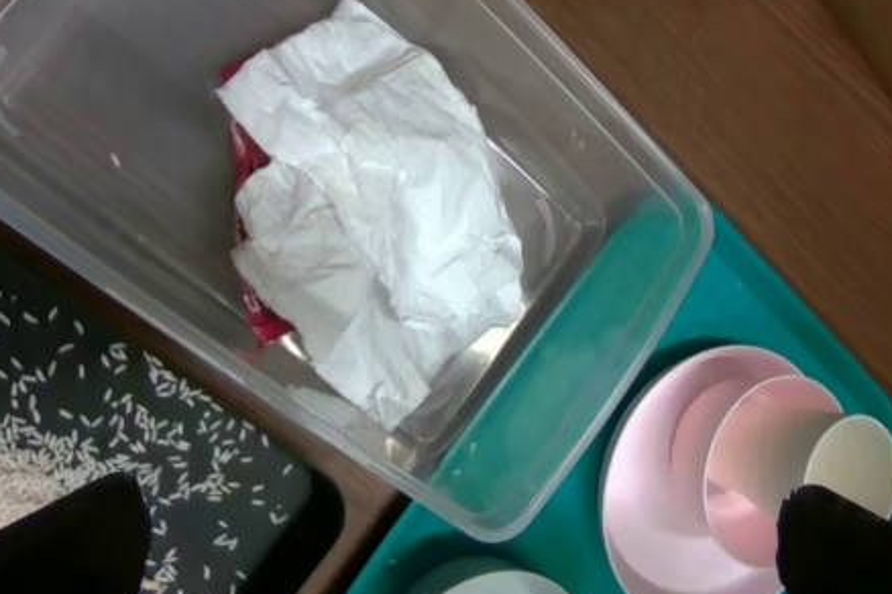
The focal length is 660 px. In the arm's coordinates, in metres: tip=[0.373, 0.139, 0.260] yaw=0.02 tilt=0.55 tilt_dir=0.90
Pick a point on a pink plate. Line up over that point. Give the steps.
Pink plate: pixel (693, 588)
Going straight down, the gripper lands at: (286, 331)
Offset right in the picture ≈ 0.267 m
Offset up in the picture ≈ -0.187 m
Picture right, in the arm's axes = (cos(yaw), sin(yaw)) = (cos(0.02), sin(0.02)) = (1.000, 0.020)
Picture up, in the arm's axes = (-sin(yaw), cos(yaw)) = (-0.020, 1.000)
Move = offset right × picture right + offset up × picture up = 0.267 × (1.000, 0.020) + (-0.187) × (-0.020, 1.000) = (0.271, -0.182) m
Goal = tip + move = (0.373, 0.139) + (0.271, -0.182) = (0.644, -0.043) m
Length of the move = √(0.271² + (-0.182)²) = 0.326 m
Lined up before moving (within 0.02 m)? 0.326 ≥ 0.02, so no
